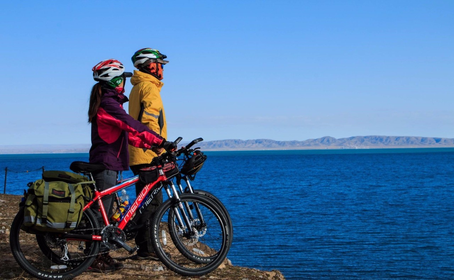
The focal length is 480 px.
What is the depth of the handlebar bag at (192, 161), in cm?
530.5
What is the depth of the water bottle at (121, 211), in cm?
537.9
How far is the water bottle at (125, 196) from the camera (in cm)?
566.0
